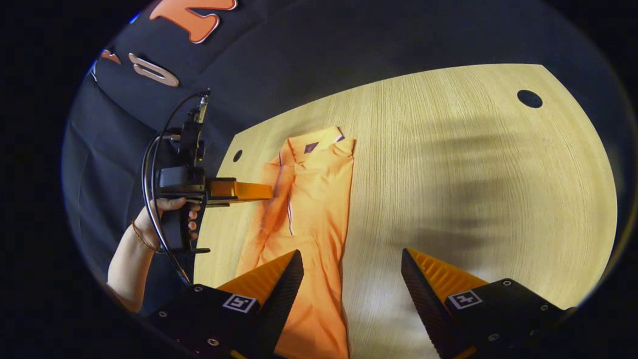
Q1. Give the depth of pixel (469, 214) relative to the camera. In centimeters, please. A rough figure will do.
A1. 19 centimeters

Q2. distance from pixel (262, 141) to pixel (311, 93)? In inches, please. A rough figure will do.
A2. 9 inches

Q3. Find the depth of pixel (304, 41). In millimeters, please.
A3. 304 millimeters

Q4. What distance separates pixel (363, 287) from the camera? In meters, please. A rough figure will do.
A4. 0.23 meters

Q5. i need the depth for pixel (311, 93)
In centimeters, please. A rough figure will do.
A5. 48 centimeters

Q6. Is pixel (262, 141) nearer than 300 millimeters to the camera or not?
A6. Nope

